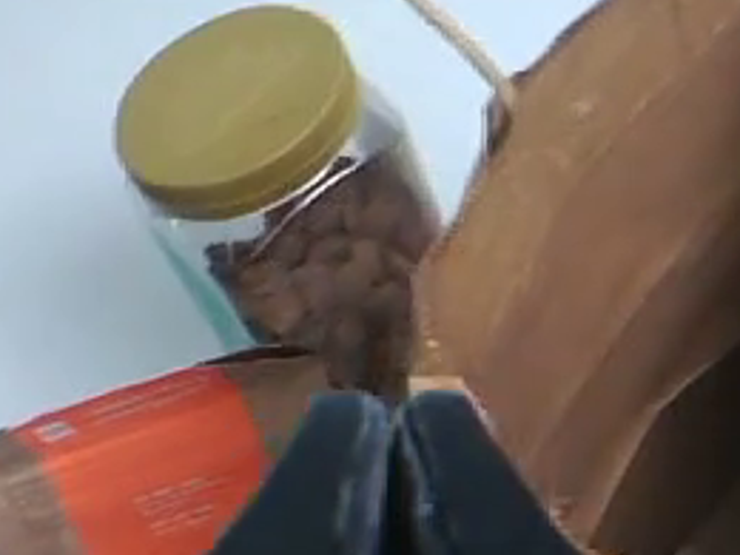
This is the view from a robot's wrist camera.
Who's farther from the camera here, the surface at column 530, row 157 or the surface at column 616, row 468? surface at column 616, row 468
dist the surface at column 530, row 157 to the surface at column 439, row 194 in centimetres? 33.2
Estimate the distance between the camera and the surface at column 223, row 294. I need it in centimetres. 54.8
